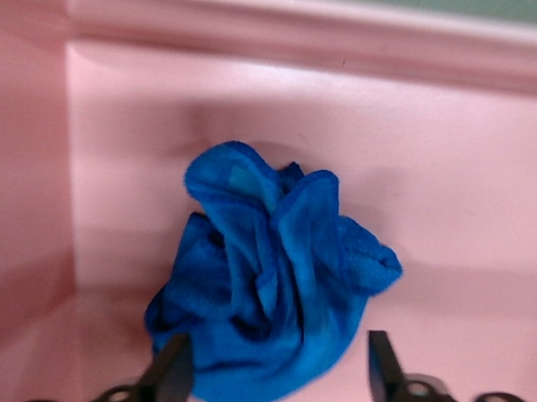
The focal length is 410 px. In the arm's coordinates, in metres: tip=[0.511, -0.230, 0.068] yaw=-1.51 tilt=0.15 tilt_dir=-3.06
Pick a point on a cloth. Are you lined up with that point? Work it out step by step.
Cloth: at (274, 276)
Where the gripper would land: (283, 299)
Error right in the picture: about -0.003 m
Error up in the picture: about 0.012 m
Picture right, in the arm's axes = (cos(yaw), sin(yaw)) = (cos(-1.51), sin(-1.51)) = (0.061, -0.998)
Picture up, in the arm's axes = (-sin(yaw), cos(yaw)) = (0.998, 0.061)
Move = error right * picture right + error up * picture up = -0.003 * (0.061, -0.998) + 0.012 * (0.998, 0.061) = (0.012, 0.004) m
New position = tip + move = (0.511, -0.230) + (0.012, 0.004) = (0.523, -0.226) m
Length of the move = sqrt(0.012^2 + 0.004^2) = 0.013 m
Lined up (within 0.02 m)? 0.013 < 0.02, so yes
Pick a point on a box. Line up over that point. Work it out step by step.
Box: at (478, 139)
Where the gripper would land: (283, 299)
Error right in the picture: about 0.101 m
Error up in the picture: about 0.074 m
Picture right, in the arm's axes = (cos(yaw), sin(yaw)) = (cos(-1.51), sin(-1.51)) = (0.061, -0.998)
Picture up, in the arm's axes = (-sin(yaw), cos(yaw)) = (0.998, 0.061)
Move = error right * picture right + error up * picture up = 0.101 * (0.061, -0.998) + 0.074 * (0.998, 0.061) = (0.080, -0.096) m
New position = tip + move = (0.511, -0.230) + (0.080, -0.096) = (0.591, -0.326) m
Length of the move = sqrt(0.080^2 + (-0.096)^2) = 0.125 m
Already lined up (within 0.02 m)? 0.125 >= 0.02, so no
